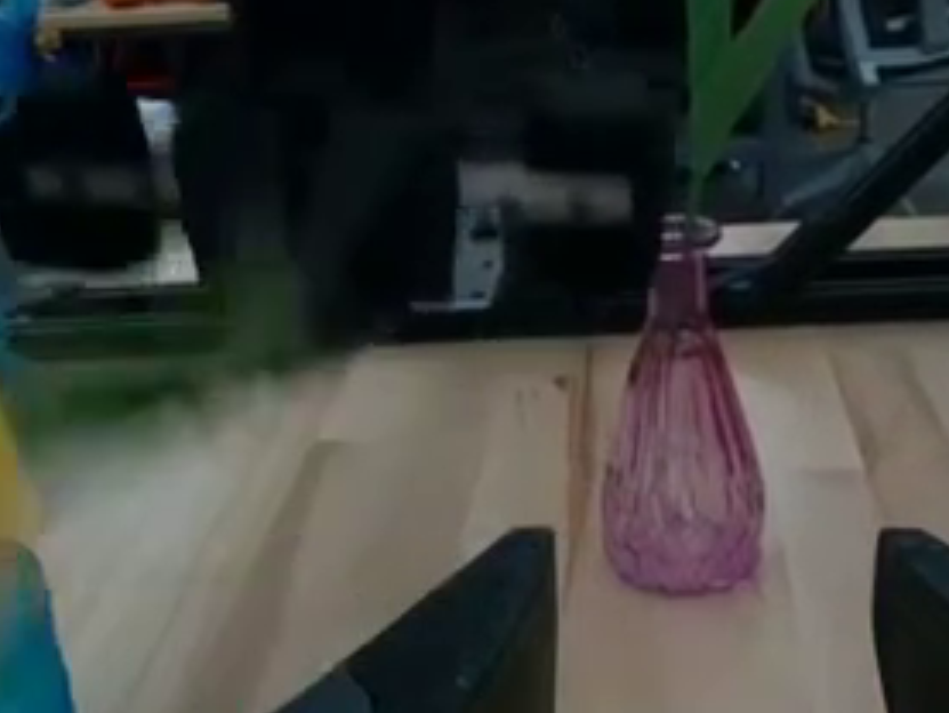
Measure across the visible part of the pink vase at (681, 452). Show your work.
Physical size ≈ 14.7 cm
Edge pixels: (681, 221), (681, 591)
Size in the image = 591 - 221 = 370 px
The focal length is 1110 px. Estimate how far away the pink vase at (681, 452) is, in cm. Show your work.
Depth = focal length · physical size / size in the image = 1110 · 14.7 / 370 = 44.1 cm
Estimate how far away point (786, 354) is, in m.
0.64
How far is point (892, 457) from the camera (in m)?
0.53
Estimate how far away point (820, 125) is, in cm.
326.9
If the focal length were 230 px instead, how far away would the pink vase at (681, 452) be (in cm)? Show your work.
Depth = focal length · physical size / size in the image = 230 · 14.7 / 370 = 9.1 cm
